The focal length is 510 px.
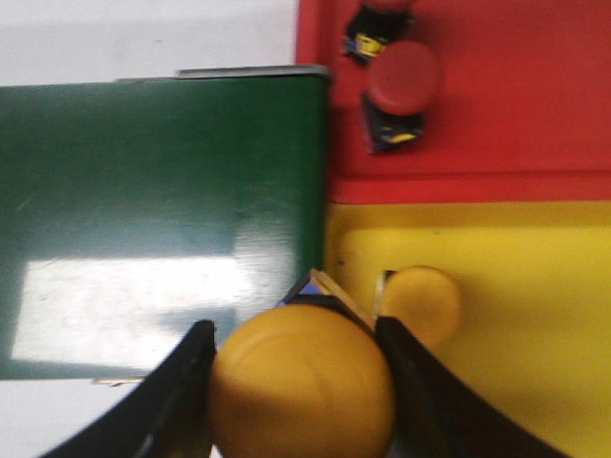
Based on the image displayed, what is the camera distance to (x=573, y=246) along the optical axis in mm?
312

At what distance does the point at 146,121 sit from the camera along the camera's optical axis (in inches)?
10.29

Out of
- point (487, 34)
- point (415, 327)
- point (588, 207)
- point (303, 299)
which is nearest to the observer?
point (303, 299)

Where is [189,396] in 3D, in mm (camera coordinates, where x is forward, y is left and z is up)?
(88, 20, -29)

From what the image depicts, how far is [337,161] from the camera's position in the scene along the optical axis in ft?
1.053

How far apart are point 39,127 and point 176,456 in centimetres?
23.5

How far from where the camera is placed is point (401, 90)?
251mm

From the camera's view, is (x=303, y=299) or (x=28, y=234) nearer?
(x=303, y=299)

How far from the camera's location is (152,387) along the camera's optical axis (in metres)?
0.086

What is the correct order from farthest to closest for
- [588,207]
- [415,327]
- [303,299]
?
[588,207] → [415,327] → [303,299]

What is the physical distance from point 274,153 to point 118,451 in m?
0.201

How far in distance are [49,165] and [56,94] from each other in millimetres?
38

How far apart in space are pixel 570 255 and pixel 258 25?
0.808ft

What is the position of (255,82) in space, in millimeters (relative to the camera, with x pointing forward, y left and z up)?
(262, 26, 76)

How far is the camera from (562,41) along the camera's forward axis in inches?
13.02

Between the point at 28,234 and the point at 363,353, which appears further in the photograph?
the point at 28,234

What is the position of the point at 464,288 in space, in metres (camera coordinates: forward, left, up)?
(0.311, -0.096, -0.036)

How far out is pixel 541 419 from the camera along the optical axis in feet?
0.985

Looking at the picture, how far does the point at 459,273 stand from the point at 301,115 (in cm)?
13.9

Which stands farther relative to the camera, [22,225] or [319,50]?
[319,50]

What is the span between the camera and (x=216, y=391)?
0.097m

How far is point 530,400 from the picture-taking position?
0.991ft

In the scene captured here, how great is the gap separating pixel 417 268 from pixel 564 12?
0.217 m
